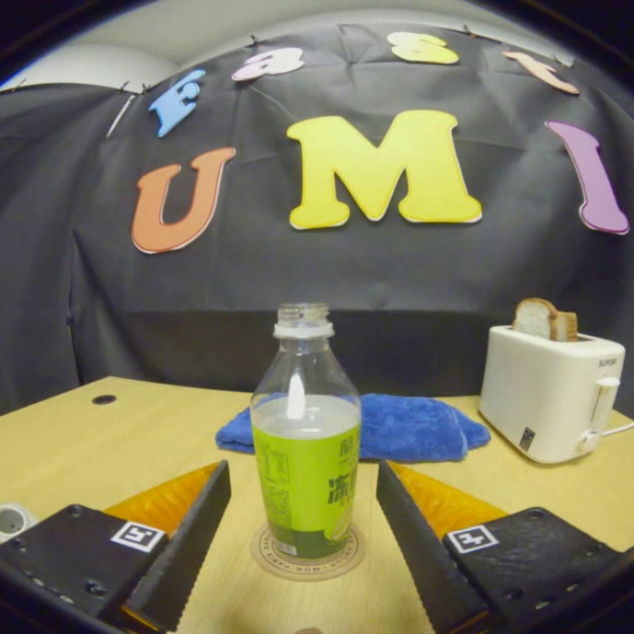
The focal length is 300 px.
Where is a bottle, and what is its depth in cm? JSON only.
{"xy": [307, 406], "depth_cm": 13.4}
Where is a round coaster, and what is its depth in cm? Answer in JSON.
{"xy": [279, 559], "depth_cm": 16.0}
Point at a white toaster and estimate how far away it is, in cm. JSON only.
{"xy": [552, 380], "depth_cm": 23.4}
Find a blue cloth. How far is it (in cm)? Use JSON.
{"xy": [418, 431], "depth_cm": 33.4}
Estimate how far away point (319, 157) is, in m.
0.499
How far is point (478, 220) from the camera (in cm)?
40.9
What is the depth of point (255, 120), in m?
0.551
